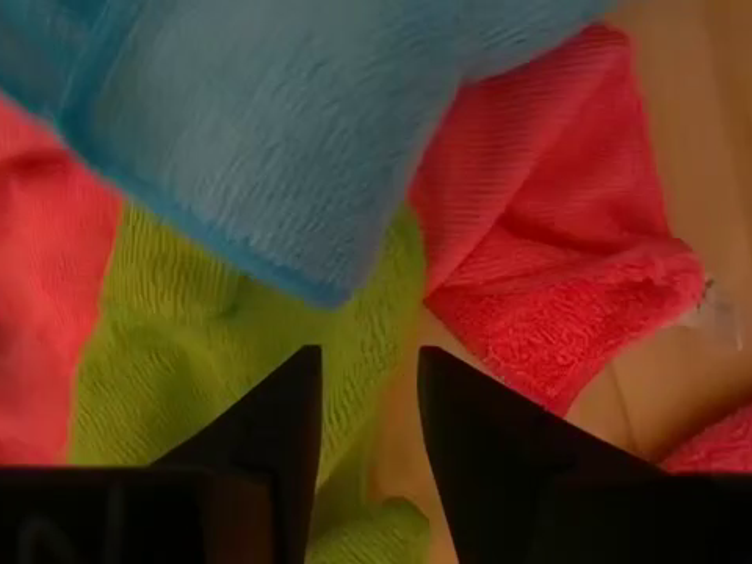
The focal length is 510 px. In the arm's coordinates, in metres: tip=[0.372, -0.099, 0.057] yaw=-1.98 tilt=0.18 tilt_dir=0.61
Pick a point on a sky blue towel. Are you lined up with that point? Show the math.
Sky blue towel: pixel (251, 108)
Where the gripper would land: (388, 321)
Error right in the image ≈ -0.026 m
Error up in the image ≈ 0.055 m
Image right, in the arm's axes = (cos(yaw), sin(yaw)) = (cos(-1.98), sin(-1.98)) = (-0.398, -0.917)
Image up, in the arm's axes = (-sin(yaw), cos(yaw)) = (0.917, -0.398)
Move = error right × image right + error up × image up = -0.026 × (-0.398, -0.917) + 0.055 × (0.917, -0.398) = (0.061, 0.002) m
Goal = tip + move = (0.372, -0.099) + (0.061, 0.002) = (0.433, -0.097) m
Length of the move = √(0.061² + 0.002²) = 0.061 m
Lined up (within 0.02 m)? 0.061 ≥ 0.02, so no
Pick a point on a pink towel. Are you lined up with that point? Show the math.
Pink towel: pixel (564, 273)
Where the gripper would land: (388, 321)
Error right in the image ≈ 0.050 m
Error up in the image ≈ 0.012 m
Image right, in the arm's axes = (cos(yaw), sin(yaw)) = (cos(-1.98), sin(-1.98)) = (-0.398, -0.917)
Image up, in the arm's axes = (-sin(yaw), cos(yaw)) = (0.917, -0.398)
Move = error right × image right + error up × image up = 0.050 × (-0.398, -0.917) + 0.012 × (0.917, -0.398) = (-0.009, -0.051) m
Goal = tip + move = (0.372, -0.099) + (-0.009, -0.051) = (0.363, -0.150) m
Length of the move = √((-0.009)² + (-0.051)²) = 0.052 m
Lined up (within 0.02 m)? 0.052 ≥ 0.02, so no
